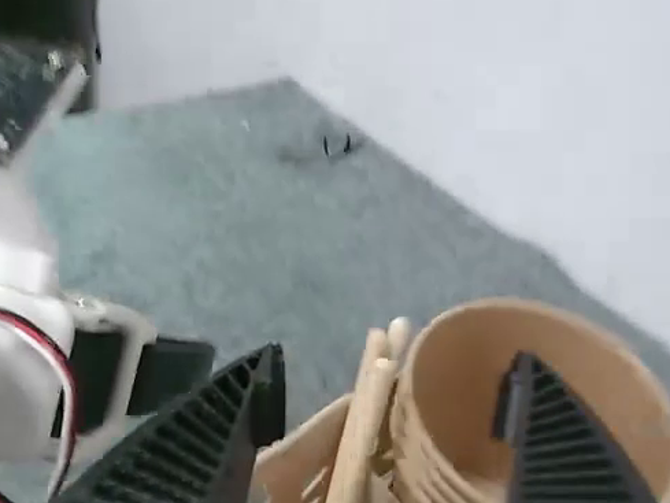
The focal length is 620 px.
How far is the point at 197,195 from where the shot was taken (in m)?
0.562

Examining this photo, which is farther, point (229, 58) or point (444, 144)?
point (229, 58)

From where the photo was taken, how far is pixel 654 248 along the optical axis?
48.5 cm

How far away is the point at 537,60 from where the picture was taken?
0.516 metres

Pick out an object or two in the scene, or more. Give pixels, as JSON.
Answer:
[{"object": "cups", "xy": [476, 384]}, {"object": "chopsticks", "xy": [363, 421]}, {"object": "basket", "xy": [306, 476]}]

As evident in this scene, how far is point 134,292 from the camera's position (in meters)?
0.459

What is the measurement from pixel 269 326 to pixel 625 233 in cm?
29.0

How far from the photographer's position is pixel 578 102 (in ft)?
1.635

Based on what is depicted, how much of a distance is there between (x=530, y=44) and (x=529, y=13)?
0.025m

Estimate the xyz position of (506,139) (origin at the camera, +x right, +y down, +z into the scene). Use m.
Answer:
(0.154, -0.101, 0.563)

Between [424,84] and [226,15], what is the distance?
0.386 meters

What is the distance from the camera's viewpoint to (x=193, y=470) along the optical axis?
0.093 m

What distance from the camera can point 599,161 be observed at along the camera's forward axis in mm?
500

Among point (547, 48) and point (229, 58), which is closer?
point (547, 48)

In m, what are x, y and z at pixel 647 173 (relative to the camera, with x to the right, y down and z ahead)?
(0.232, -0.058, 0.471)

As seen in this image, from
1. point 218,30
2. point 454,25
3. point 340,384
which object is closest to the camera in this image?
point 340,384

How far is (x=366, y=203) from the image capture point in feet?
1.923

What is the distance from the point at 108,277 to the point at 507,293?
0.315 meters
